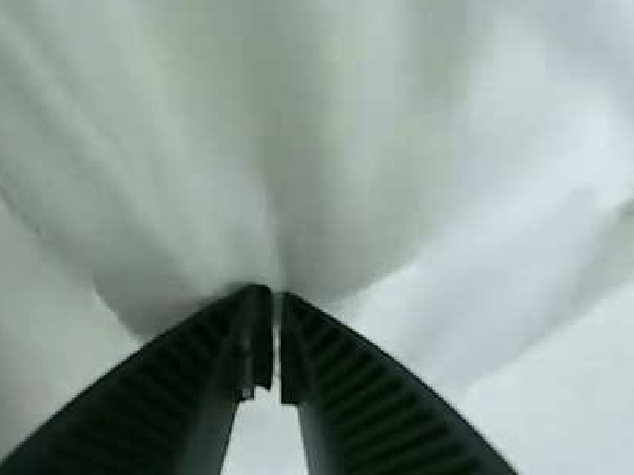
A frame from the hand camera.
Give me the range from the camera to the white shirt at [264, 71]. I need it in cm.
11.5
Tell me the depth offset from pixel [382, 435] to pixel [233, 392]. I need it in cm.
2.1
What is the depth value of pixel [322, 370], in cm?
10.9
Now find how far the white shirt at [264, 71] is from pixel [121, 306]. I need it in cm.
5.0
Am I right that pixel [357, 300] is closer to the camera than pixel [88, 99], or not?
Nope.
I want to know how far pixel [121, 306] is from the camera. I need it in cm.
12.9
Can you tell how far pixel [178, 375] is from the camera, in cm?
10.6
I need the actual distance from pixel [178, 375] to pixel [88, 99], not the on-screen one. I need it in cm.
4.7
